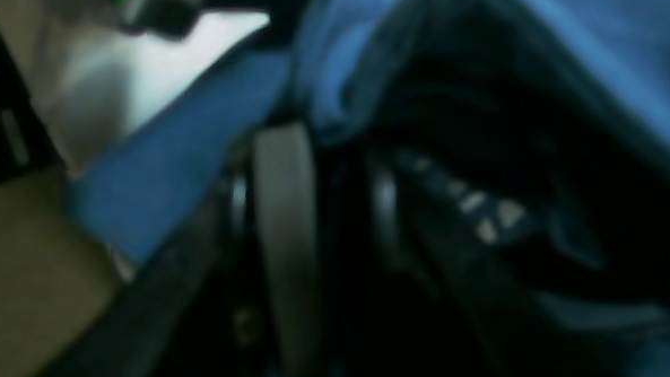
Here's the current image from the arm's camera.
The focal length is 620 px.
I want to know how far the spot at x=385, y=216 is from the camera. (in metres)
0.090
distance from camera to the spot at x=52, y=73, in metres?
0.215
what depth is the spot at x=228, y=24 at
(in metres)
0.216
